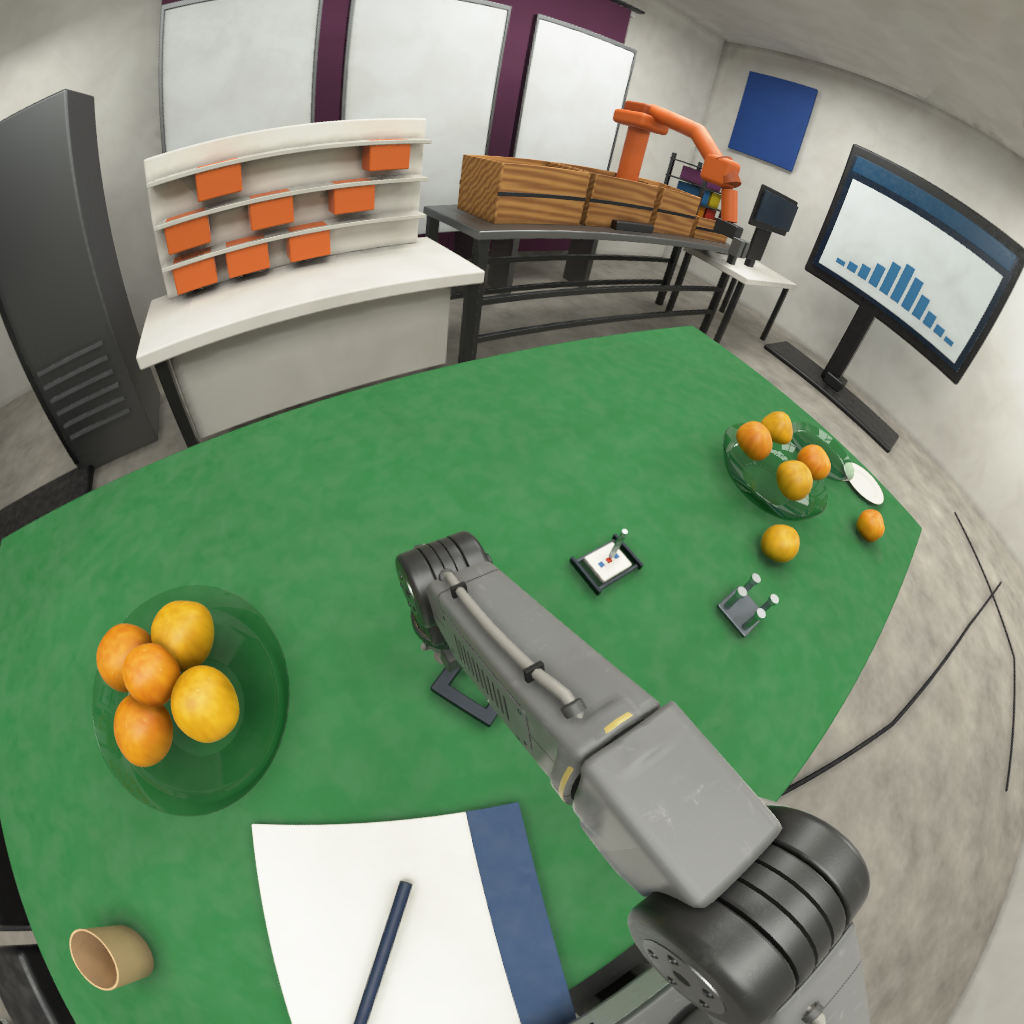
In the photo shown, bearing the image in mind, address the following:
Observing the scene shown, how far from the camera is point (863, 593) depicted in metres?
0.804

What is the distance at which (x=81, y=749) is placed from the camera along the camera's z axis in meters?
0.373

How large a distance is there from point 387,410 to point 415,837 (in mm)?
836

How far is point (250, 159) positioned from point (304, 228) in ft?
1.325

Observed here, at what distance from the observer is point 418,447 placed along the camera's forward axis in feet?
2.904

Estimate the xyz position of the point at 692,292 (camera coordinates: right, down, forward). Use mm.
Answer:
(2068, -2514, 4296)

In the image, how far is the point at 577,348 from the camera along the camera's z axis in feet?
4.137

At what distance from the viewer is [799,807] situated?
3.644 feet

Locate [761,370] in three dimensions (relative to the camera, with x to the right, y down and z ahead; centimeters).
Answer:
(216.5, -122.8, 324.4)

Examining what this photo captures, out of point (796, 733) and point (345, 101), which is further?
point (345, 101)

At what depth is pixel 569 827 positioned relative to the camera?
1.559 feet

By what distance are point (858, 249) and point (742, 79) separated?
2.867 meters

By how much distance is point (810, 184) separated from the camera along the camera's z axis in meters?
3.034

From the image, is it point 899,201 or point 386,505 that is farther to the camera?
point 899,201

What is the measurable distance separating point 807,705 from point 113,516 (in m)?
1.413

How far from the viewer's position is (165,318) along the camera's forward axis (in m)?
1.194

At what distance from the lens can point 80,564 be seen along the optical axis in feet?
1.852

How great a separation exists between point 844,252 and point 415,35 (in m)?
3.739

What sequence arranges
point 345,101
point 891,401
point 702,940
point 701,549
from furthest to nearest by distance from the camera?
point 891,401
point 345,101
point 701,549
point 702,940

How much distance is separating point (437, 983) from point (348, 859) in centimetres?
20.3

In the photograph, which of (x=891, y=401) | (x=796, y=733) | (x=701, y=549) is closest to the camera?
(x=796, y=733)

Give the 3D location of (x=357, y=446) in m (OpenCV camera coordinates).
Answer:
(-0.320, -0.136, 0.864)

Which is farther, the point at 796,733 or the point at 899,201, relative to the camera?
the point at 899,201
